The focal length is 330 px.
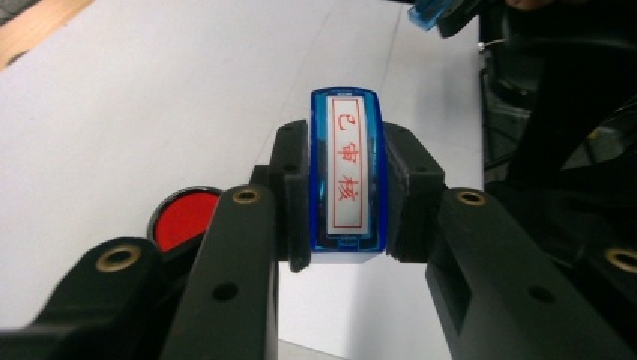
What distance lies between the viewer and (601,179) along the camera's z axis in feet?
1.044

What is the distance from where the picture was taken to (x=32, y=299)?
218 mm

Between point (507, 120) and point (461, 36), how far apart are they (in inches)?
36.03

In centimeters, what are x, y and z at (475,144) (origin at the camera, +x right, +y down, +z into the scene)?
(15.2, -3.5, 31.6)

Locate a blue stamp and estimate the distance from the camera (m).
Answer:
[346, 176], 0.099 m

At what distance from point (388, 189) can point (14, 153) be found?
344 millimetres

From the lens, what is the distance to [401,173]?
0.088m

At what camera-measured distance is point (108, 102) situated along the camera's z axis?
1.064 feet

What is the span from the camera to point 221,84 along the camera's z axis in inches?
13.61

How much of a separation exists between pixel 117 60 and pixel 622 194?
0.525m

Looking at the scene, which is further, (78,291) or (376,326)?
(376,326)

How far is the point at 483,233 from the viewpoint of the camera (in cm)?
6.7

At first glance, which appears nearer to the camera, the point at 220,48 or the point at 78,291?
the point at 78,291

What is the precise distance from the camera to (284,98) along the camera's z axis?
33.8 cm

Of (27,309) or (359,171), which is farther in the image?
(27,309)

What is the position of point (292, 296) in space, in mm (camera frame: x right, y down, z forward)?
(-18, 81, 226)

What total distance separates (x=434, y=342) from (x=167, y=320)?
0.199 meters

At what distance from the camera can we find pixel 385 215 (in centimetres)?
9.8
